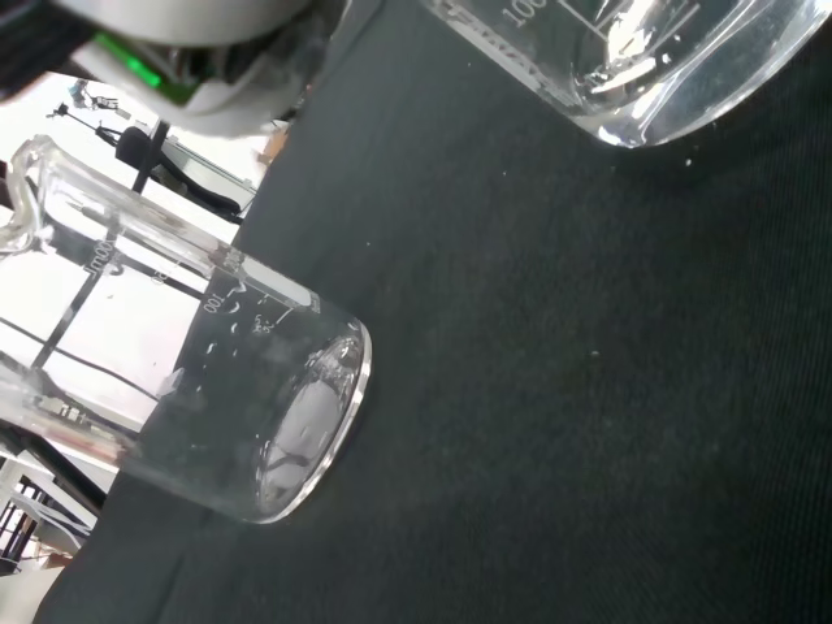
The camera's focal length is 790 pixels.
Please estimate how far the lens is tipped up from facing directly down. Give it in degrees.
69°
